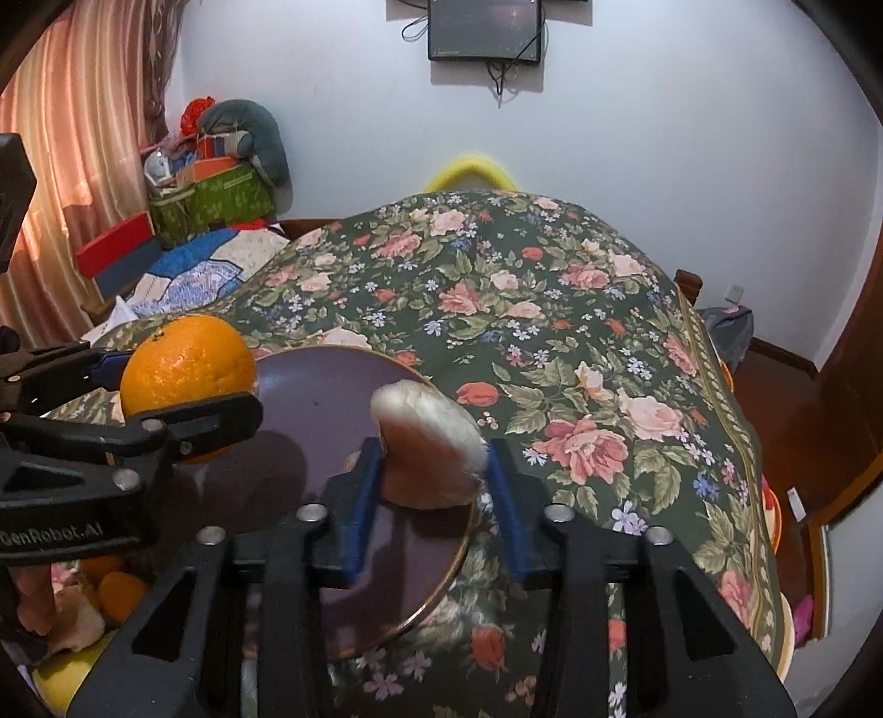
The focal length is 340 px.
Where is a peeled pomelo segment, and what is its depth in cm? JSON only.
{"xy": [428, 442], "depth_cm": 10.9}
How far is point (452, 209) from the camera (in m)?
0.47
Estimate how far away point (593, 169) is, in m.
1.01
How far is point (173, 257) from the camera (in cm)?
73.0
